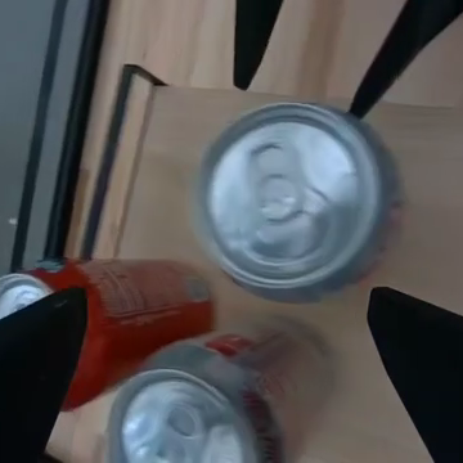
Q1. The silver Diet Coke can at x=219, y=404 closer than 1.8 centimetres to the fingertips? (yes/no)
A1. no

